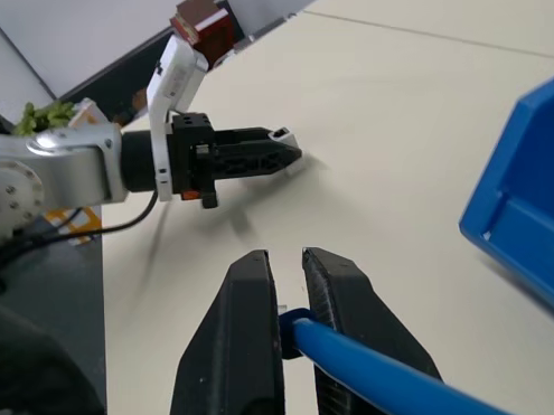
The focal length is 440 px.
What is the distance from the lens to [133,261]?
375 mm

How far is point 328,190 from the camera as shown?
13.18 inches

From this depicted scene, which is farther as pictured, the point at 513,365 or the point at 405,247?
the point at 405,247

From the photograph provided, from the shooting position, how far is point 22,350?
2.557ft

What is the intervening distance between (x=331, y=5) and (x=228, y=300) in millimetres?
652

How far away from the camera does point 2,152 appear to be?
10.82 inches

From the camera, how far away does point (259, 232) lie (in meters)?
0.33

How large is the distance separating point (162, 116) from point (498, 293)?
230mm

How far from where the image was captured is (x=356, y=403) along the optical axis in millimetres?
62

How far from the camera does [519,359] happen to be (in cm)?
19.1

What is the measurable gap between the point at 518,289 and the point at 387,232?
0.08m

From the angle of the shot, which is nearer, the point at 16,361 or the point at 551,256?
the point at 551,256

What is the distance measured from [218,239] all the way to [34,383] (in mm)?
684

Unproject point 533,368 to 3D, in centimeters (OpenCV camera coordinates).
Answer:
(10.5, 6.7, 18.7)

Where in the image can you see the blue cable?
[426,396]

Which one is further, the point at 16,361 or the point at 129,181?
the point at 16,361

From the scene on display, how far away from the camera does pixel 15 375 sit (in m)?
0.77

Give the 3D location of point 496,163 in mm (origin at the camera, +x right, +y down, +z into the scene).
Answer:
(94, -18, 197)
